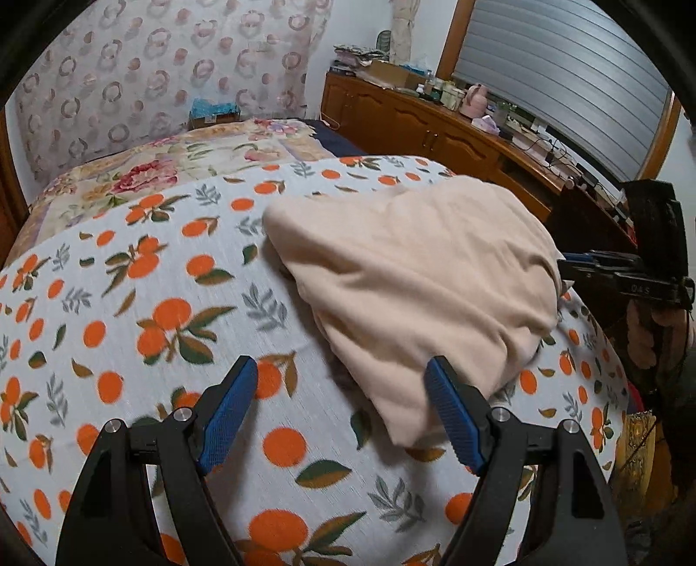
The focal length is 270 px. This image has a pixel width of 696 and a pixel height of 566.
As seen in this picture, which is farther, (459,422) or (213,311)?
(213,311)

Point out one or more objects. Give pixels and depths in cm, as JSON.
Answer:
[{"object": "orange-print cloth", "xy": [144, 305], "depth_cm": 13.5}, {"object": "folded cream garment", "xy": [418, 279], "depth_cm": 13.3}, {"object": "wooden cabinet", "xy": [435, 126], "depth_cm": 109.5}]

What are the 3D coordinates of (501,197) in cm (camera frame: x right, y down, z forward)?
(14.3, -8.6, 20.0)

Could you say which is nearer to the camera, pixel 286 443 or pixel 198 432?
pixel 198 432

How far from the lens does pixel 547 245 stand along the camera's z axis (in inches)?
6.98

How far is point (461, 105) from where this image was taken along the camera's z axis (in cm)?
114.3

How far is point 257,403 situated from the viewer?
0.392ft

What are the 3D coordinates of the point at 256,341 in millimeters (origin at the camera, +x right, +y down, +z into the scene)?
(-46, 25, 140)

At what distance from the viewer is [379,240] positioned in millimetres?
154

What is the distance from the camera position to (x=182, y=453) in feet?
0.18

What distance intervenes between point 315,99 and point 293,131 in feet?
3.13

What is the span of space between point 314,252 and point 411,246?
0.06 m

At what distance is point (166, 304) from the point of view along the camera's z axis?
0.14 m

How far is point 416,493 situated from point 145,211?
282 mm

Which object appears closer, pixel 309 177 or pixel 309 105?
pixel 309 177

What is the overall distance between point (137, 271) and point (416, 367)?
18.4 cm

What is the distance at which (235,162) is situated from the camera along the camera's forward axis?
2.508 feet

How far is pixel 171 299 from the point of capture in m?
0.14
